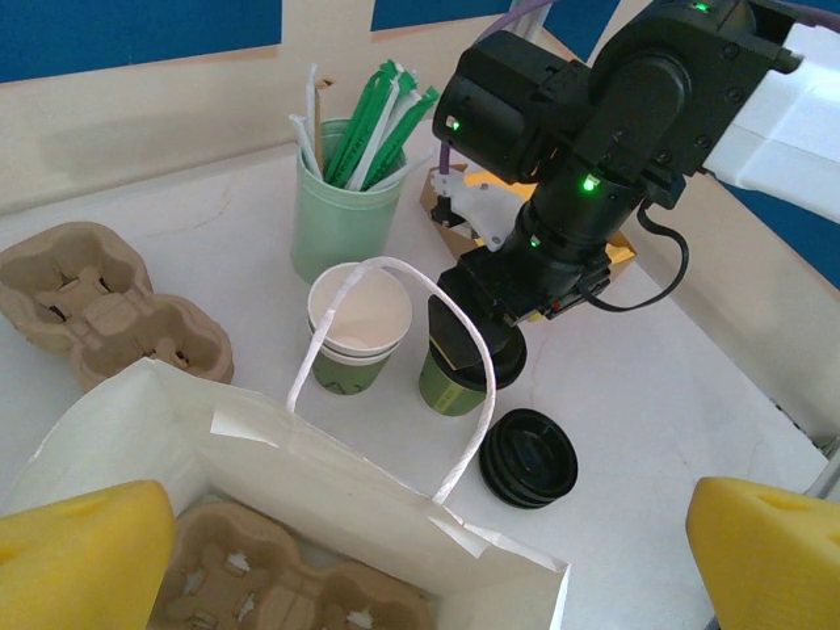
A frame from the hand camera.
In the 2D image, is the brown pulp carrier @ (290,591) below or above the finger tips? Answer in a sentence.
The brown pulp carrier @ (290,591) appears below the finger tips in the 2D image.
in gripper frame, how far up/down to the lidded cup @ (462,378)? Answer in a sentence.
The gripper's vertical error to the lidded cup @ (462,378), expressed in its own frame, is 0.170 m down.
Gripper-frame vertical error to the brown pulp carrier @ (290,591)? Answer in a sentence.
You'd move 0.277 m down.
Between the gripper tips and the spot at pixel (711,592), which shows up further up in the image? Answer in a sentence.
The gripper tips are further up in the image.
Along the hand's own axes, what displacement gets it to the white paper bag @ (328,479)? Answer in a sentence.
You'd move 0.053 m to the left, 0.132 m down and 0.146 m forward.
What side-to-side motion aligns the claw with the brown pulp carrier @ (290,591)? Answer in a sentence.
My estimate is 0.099 m to the left.
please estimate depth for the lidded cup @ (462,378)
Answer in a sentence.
That's 0.443 m.
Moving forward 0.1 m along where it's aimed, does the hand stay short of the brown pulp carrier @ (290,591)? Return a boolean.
true
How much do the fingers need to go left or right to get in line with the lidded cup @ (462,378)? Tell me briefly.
Approximately 0.032 m to the right.
